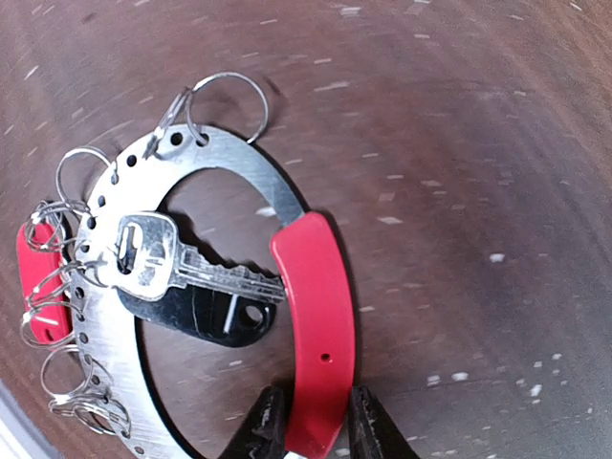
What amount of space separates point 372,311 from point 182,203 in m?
0.062

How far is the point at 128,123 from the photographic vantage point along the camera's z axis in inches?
3.34

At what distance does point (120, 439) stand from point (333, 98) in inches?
5.32

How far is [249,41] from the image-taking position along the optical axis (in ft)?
0.276

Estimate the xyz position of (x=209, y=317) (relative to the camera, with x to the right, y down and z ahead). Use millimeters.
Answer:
(-27, 25, 83)

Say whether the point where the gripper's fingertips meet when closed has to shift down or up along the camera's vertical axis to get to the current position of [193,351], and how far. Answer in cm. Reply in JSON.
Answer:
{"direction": "up", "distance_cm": 1.7}

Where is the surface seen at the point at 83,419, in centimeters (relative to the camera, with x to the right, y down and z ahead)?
(-8.9, 7.5, 9.0)

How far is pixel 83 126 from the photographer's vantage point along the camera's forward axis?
85 millimetres

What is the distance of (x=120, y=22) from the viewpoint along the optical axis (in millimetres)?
83

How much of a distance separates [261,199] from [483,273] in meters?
0.070

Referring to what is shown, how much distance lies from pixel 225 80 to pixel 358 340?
0.084 m

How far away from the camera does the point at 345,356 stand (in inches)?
3.30

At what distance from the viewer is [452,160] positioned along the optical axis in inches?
3.44

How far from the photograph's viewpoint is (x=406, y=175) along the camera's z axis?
8.7 centimetres

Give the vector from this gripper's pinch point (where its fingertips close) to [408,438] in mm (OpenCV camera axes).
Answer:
(33, 19, 1)

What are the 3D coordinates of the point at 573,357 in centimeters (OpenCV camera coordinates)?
(10.5, 5.2, 9.3)

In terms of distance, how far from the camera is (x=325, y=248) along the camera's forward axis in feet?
0.271

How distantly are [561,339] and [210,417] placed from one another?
129 mm

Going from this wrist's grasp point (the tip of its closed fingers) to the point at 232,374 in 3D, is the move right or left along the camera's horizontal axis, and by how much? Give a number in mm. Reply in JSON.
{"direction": "left", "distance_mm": 25}

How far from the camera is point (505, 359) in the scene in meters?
0.092

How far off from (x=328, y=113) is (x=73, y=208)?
0.276 ft

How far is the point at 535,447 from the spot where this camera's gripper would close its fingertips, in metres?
0.106
